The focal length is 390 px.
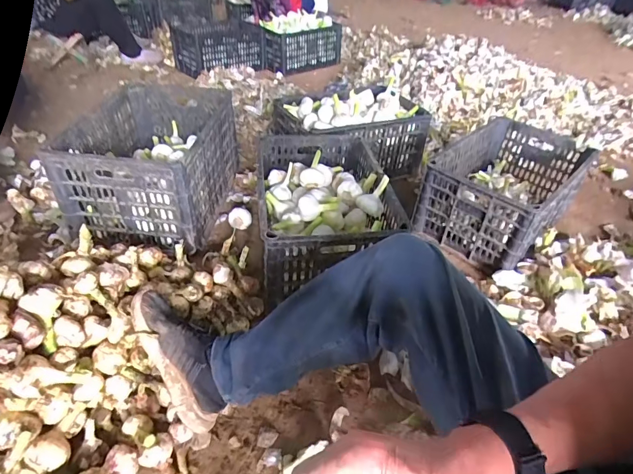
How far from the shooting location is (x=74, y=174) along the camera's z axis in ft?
2.869

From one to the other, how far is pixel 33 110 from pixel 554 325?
77.73 inches

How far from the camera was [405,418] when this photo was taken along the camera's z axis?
0.700m

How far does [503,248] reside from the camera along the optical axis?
974 millimetres

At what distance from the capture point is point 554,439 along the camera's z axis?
28.5 cm

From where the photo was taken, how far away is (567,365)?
74.6 cm

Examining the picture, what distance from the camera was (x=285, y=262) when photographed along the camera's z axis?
77.1 cm

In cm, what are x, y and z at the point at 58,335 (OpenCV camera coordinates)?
(-42.9, 16.4, 65.2)

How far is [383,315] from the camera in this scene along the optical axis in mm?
508

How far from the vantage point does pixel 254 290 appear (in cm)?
88.3

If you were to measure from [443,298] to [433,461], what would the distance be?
249 mm

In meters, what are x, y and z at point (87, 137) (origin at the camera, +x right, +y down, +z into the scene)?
(-0.587, -0.255, 1.004)

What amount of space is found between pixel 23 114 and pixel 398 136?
1473mm

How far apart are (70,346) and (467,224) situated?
0.915 m

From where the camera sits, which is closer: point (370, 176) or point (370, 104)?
point (370, 176)

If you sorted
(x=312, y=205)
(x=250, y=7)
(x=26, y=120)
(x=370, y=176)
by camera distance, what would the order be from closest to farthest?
(x=312, y=205), (x=370, y=176), (x=26, y=120), (x=250, y=7)

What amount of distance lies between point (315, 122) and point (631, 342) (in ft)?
3.255

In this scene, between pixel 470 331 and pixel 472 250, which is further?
pixel 472 250

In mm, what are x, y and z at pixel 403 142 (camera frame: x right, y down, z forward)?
(296, -324, 1334)

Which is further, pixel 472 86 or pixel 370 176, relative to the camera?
pixel 472 86

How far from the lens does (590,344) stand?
0.840 meters

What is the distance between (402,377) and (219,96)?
3.018 feet

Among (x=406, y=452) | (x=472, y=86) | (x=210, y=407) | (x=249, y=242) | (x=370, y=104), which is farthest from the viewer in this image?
(x=472, y=86)
